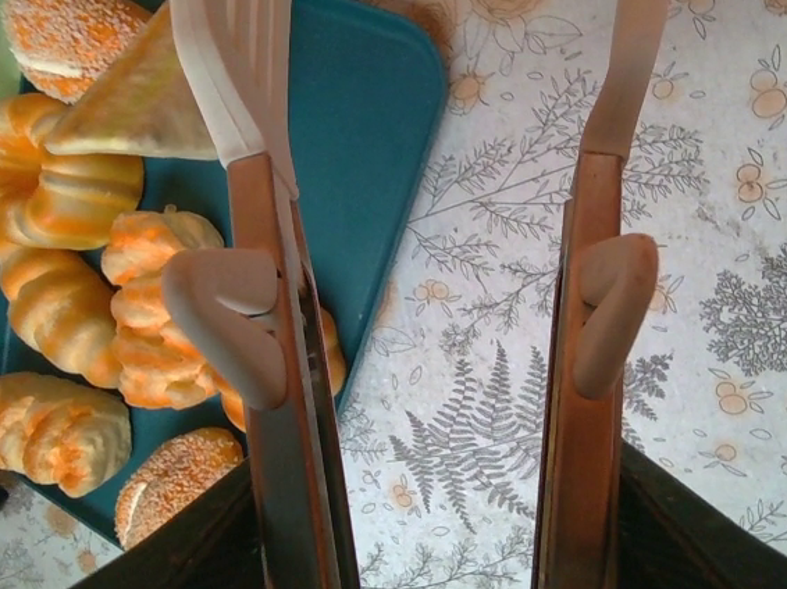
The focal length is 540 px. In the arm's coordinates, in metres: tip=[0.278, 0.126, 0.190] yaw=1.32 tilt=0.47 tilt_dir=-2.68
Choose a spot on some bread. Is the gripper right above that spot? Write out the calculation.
Bread: pixel (67, 195)
Spot straight below the gripper: (555, 306)
Gap right in the picture: about -0.249 m
Gap up in the picture: about 0.061 m
Picture right, in the arm's axes = (cos(yaw), sin(yaw)) = (cos(1.32), sin(1.32)) = (0.248, 0.969)
Picture up, in the arm's axes = (-sin(yaw), cos(yaw)) = (-0.969, 0.248)
Move = gap right * picture right + gap up * picture up = -0.249 * (0.248, 0.969) + 0.061 * (-0.969, 0.248) = (-0.121, -0.226) m
Target = tip + move = (0.278, 0.126) + (-0.121, -0.226) = (0.157, -0.100) m
Length of the move = sqrt((-0.121)^2 + (-0.226)^2) = 0.256 m
Lined up (within 0.02 m)? 0.256 >= 0.02, so no
